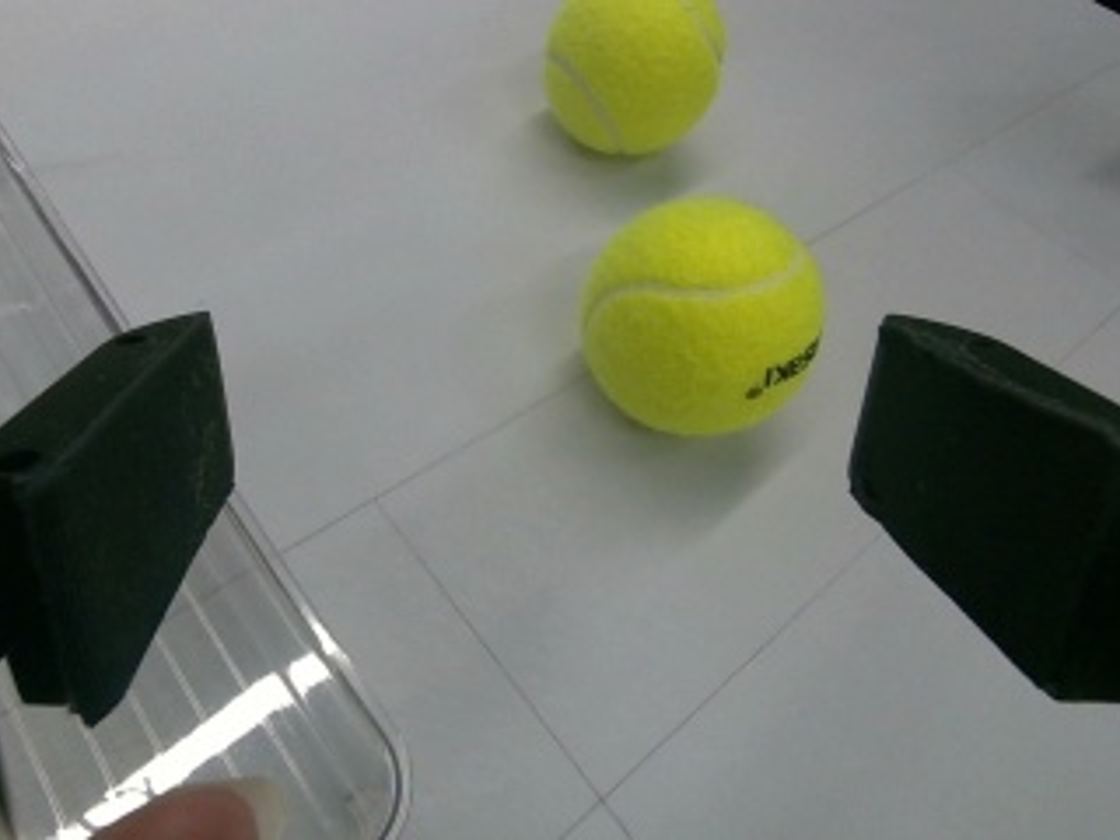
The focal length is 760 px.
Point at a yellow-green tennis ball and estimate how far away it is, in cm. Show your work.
Location: (635, 50)
Endpoints: (547, 77), (719, 77)
Size in the image = 719 − 547 = 172 px
Physical size ≈ 6.1 cm
Distance = focal length × physical size / size in the image = 760 × 6.1 / 172 = 27.0 cm
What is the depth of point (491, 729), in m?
0.175
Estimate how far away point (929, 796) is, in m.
0.182
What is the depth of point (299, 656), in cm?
17.7
